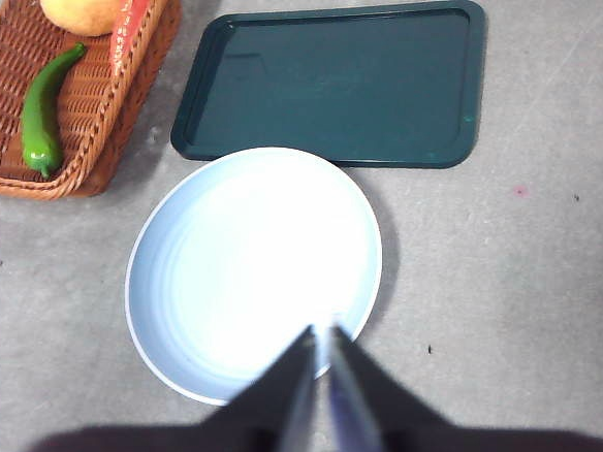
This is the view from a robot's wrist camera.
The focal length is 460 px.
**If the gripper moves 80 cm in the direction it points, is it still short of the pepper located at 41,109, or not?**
No

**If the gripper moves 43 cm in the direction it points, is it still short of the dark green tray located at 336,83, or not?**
No

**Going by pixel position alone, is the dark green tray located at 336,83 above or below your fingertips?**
Above

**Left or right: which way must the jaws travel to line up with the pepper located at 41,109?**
Left

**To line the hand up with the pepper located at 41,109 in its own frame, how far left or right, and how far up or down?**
Left by 26.1 cm / up by 3.3 cm

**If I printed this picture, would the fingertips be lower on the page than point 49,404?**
No

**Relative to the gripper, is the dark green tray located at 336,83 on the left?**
No

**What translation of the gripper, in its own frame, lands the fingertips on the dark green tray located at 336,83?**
Right by 1.1 cm / up by 5.8 cm / forward by 32.7 cm

